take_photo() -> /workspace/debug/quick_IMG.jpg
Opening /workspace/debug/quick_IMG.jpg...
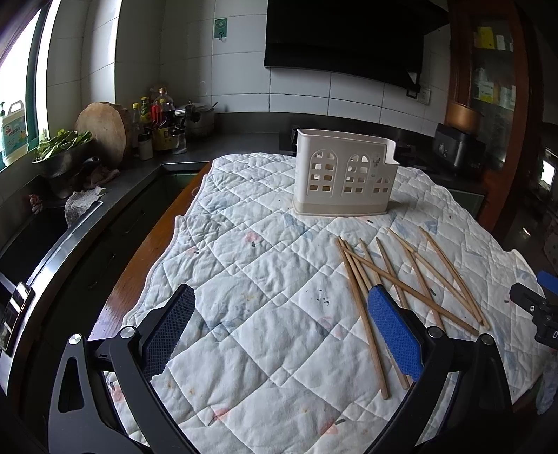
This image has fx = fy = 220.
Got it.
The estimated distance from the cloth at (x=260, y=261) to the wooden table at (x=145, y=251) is 19.7 cm.
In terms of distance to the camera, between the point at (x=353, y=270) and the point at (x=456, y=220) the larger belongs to the point at (x=456, y=220).
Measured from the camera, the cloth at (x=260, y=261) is 29.1 cm away.
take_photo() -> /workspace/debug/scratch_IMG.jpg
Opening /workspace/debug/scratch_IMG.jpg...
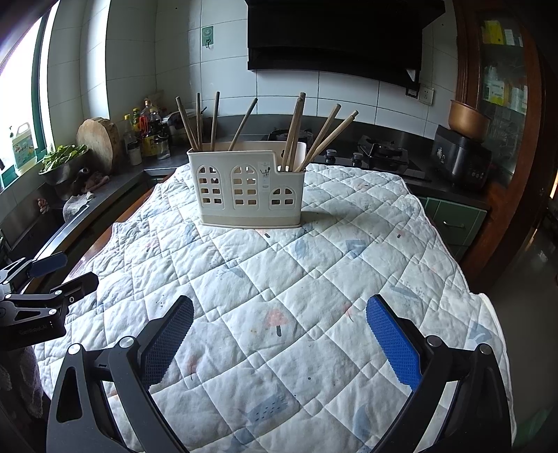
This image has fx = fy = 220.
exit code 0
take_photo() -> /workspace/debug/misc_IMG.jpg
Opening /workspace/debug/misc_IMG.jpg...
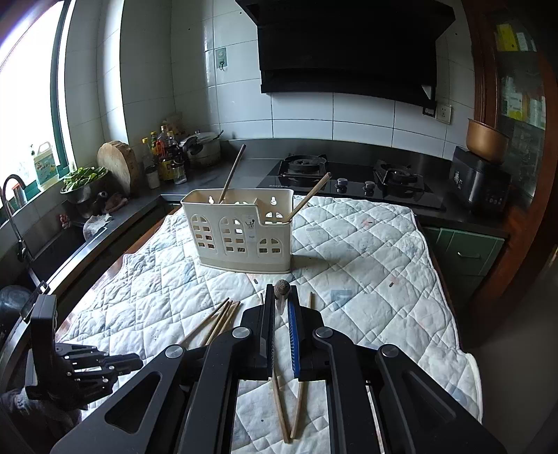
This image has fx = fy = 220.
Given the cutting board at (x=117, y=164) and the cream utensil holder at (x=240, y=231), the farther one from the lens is the cutting board.
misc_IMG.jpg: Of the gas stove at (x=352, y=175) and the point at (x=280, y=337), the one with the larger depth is the gas stove at (x=352, y=175).
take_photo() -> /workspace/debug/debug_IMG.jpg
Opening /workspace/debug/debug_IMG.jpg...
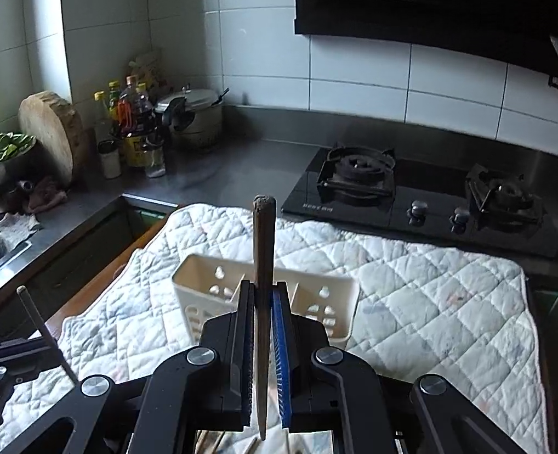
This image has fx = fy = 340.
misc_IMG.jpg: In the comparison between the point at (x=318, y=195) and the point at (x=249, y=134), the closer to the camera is the point at (x=318, y=195).
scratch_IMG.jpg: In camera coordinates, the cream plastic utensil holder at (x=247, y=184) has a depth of 34.0 cm.
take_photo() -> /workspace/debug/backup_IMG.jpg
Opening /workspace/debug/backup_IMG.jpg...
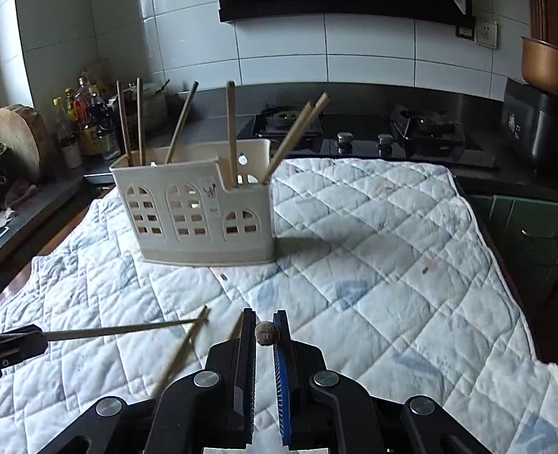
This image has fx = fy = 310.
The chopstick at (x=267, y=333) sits 10.6 cm from the camera.
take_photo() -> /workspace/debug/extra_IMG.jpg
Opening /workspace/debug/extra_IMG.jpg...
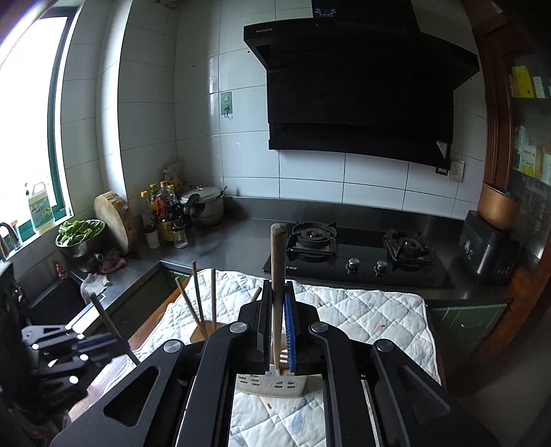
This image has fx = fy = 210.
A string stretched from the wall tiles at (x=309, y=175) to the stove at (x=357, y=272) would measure 54.8 cm.
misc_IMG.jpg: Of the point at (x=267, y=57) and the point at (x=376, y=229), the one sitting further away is the point at (x=267, y=57).
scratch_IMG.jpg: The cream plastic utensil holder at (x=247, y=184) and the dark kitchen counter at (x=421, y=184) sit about 68.4 cm from each other.
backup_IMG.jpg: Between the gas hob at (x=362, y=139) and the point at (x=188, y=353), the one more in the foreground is the point at (x=188, y=353).
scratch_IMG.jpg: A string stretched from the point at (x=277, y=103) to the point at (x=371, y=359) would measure 119.5 cm.
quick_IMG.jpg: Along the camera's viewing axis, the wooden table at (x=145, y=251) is 30.7 cm out.
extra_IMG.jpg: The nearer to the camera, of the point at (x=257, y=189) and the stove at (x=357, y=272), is the stove at (x=357, y=272).
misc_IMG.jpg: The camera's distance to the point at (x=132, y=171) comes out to 76.8 cm.
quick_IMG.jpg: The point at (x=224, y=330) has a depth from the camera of 20.3 cm.
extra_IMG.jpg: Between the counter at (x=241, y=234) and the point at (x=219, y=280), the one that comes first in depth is the point at (x=219, y=280).
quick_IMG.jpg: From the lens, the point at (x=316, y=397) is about 14.7 cm away.
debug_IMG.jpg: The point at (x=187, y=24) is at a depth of 107.2 cm.
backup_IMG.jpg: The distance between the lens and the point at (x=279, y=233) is 45.5 cm.
